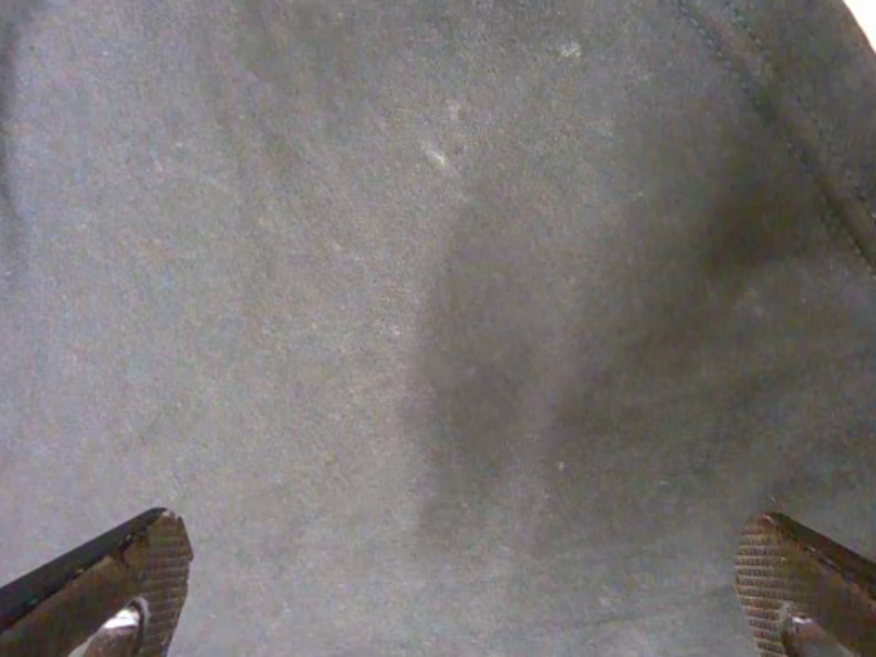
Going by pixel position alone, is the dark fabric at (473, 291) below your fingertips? no
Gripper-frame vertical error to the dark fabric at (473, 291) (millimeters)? up 13
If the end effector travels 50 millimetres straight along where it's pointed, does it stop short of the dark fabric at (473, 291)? yes
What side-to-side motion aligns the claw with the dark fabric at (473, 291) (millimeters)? right 3
